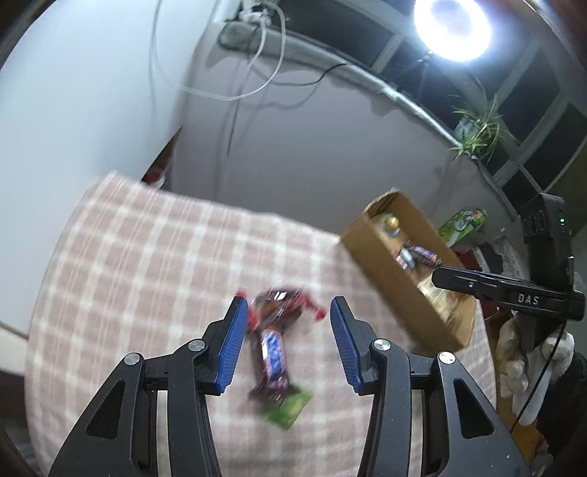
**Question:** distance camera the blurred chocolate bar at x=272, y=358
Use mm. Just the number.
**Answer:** 181

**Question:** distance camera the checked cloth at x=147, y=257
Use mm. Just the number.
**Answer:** 198

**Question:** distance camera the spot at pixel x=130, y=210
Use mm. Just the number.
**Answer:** 212

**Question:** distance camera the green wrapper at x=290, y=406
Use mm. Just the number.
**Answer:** 173

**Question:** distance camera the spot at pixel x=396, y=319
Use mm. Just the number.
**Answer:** 284

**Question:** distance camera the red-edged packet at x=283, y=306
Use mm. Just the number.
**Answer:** 196

